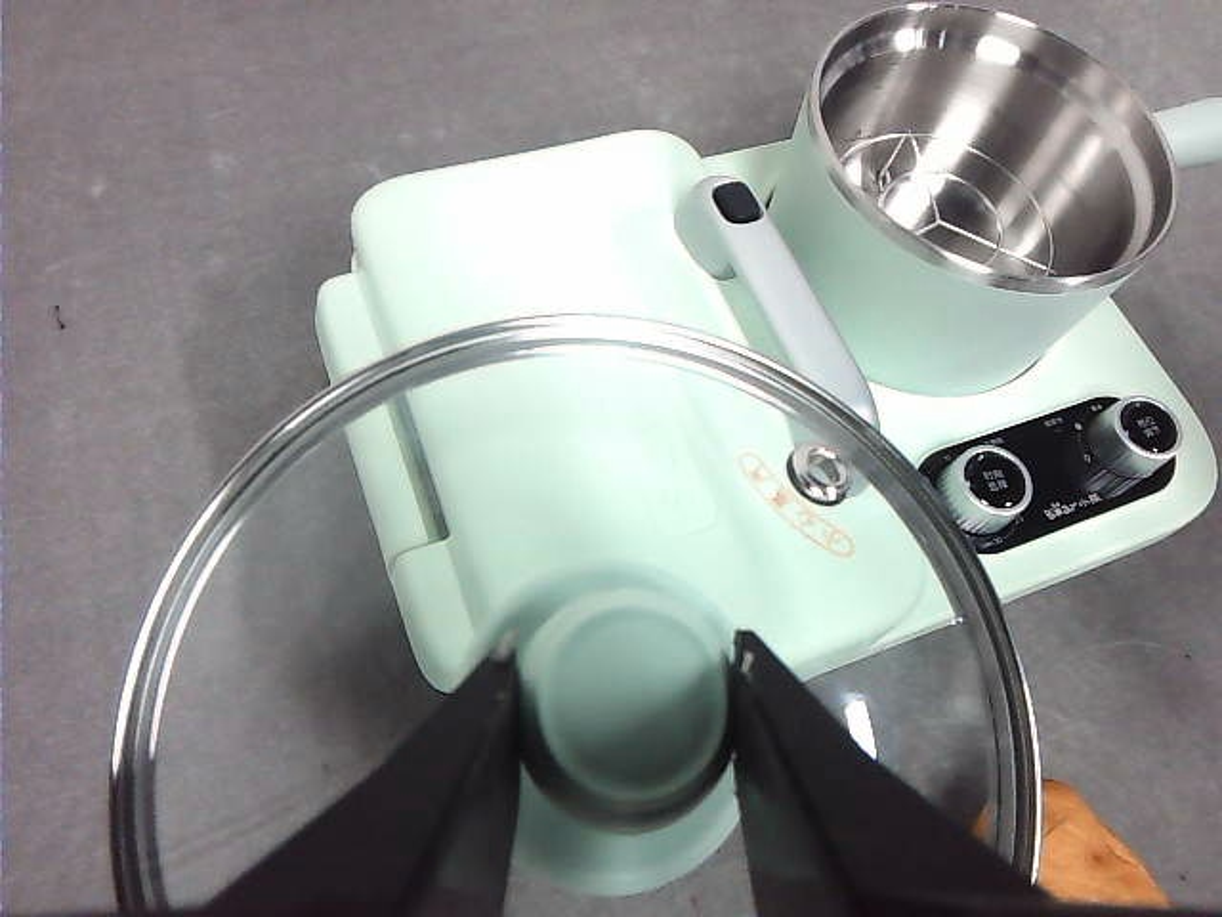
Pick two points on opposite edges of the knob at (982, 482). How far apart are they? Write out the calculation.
Physical size ~ 3.3 cm
Edge pixels: (963, 454), (1009, 522)
Size in pixels = sqrt((1009 - 963)**2 + (522 - 454)**2) = 82 px
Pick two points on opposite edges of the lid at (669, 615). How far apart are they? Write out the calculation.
Physical size ~ 15.3 cm
Edge pixels: (147, 615), (999, 615)
Size in pixels = 999 - 147 = 852 px
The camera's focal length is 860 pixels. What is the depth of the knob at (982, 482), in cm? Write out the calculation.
Depth = focal length * physical size / size in pixels = 860 * 3.3 / 82 = 34.6 cm
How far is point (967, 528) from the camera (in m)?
0.364
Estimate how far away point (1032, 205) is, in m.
0.417
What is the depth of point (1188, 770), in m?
0.394
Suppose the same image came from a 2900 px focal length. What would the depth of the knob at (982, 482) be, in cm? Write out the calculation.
Depth = focal length * physical size / size in pixels = 2900 * 3.3 / 82 = 116.7 cm
